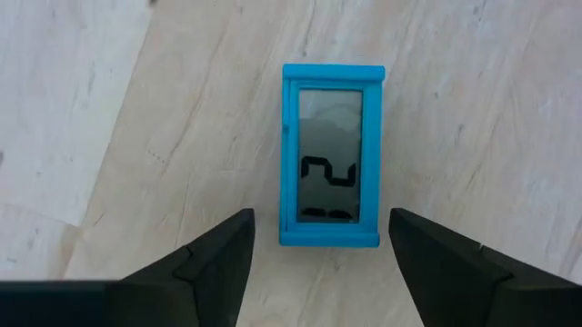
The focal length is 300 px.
gripper line to the blue timer at pixel x=332, y=154, vertical (wrist cam):
Up by 25 mm.
sideways move to the blue timer at pixel x=332, y=154:
Right by 3 mm.
the blue timer at pixel x=332, y=154 depth estimate:
98 mm.
